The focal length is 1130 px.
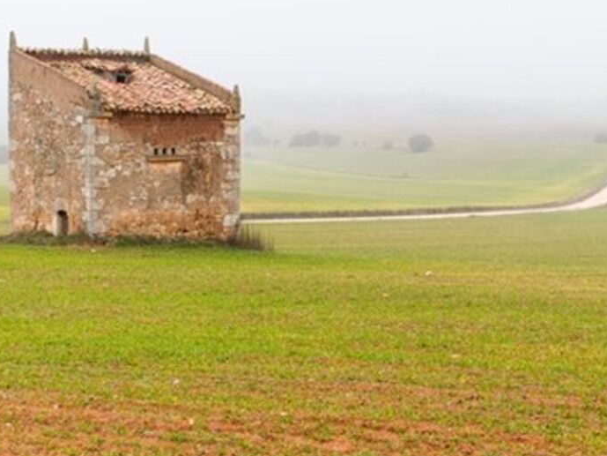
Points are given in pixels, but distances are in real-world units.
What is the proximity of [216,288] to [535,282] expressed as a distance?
7760mm

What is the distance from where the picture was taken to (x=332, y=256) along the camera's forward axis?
35.5 meters

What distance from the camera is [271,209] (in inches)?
2894

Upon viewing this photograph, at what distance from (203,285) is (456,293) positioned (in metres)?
5.32

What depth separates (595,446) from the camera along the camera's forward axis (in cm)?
1193

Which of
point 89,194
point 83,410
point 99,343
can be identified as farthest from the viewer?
point 89,194

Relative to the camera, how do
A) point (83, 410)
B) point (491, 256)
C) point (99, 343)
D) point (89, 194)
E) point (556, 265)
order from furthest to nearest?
point (491, 256) → point (556, 265) → point (89, 194) → point (99, 343) → point (83, 410)

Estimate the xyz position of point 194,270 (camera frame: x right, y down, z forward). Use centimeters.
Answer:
(-256, 99, 2712)

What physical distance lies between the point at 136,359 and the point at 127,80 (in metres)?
20.4

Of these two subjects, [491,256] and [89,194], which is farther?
[491,256]

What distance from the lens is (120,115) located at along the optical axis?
31684 millimetres

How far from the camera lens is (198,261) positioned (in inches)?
1159

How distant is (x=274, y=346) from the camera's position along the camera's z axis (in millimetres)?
17219

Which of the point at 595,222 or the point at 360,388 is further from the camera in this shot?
the point at 595,222

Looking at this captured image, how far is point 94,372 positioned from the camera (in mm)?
15110

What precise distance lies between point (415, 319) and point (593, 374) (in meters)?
5.13

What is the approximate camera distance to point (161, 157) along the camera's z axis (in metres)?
32.4

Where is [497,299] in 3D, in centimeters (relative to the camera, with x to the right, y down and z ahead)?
(389, 144, 2260)

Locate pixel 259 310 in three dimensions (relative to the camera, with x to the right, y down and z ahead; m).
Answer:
(-0.80, 1.51, 20.88)

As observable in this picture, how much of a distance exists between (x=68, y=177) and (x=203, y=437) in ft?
71.7

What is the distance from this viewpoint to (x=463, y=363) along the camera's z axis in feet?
53.0

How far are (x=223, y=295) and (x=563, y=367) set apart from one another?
28.6 feet
